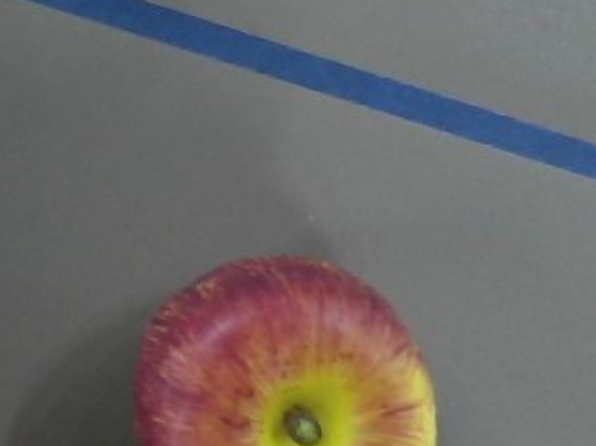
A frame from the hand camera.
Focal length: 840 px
[INFO] camera range to the surface at [248, 210]: 0.236 m
[INFO] 3D dist the surface at [387, 62] to the surface at [248, 210]: 0.059 m
[INFO] depth diff the surface at [149, 80] - the surface at [304, 325]: 0.053 m
[INFO] Euclidean distance the surface at [447, 111] to the surface at [304, 325]: 0.096 m
[INFO] the surface at [387, 62] camera depth: 0.243 m
[INFO] viewer distance to the surface at [447, 111]: 0.246 m
[INFO] the surface at [38, 194] camera distance: 0.226 m
